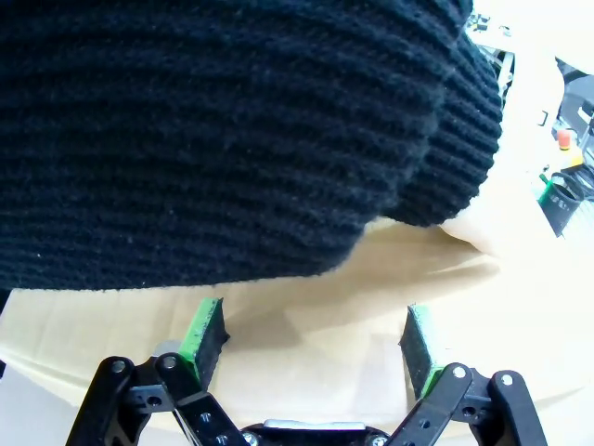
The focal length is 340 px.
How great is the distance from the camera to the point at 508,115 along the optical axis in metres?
0.550

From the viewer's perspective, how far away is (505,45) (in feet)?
4.068

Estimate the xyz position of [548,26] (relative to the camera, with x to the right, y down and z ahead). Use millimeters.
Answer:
(426, -342, 379)

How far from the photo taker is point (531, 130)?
1.709 ft

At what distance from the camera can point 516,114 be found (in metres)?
0.527

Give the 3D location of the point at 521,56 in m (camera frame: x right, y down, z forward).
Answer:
(0.419, -0.322, 0.473)

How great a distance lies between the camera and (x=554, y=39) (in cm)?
37.9

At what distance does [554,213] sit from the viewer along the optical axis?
495 mm

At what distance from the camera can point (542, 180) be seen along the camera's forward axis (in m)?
0.559

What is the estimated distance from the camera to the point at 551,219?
503 mm

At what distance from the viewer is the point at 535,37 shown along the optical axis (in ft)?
1.398
